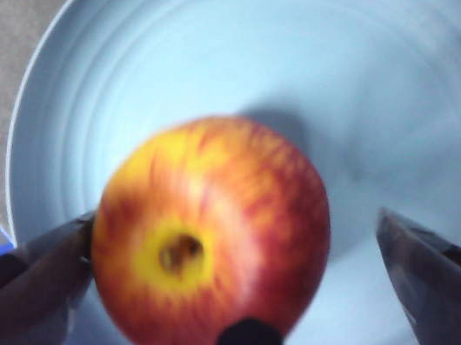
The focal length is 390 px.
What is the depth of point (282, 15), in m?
0.15
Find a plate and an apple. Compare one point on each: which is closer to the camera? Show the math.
Plate: at (369, 46), depth ≈ 14.7 cm
Apple: at (210, 239), depth ≈ 9.6 cm
Compare the depths: 9.6 < 14.7
Closer: apple
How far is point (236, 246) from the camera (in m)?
0.09
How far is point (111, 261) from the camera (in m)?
0.10
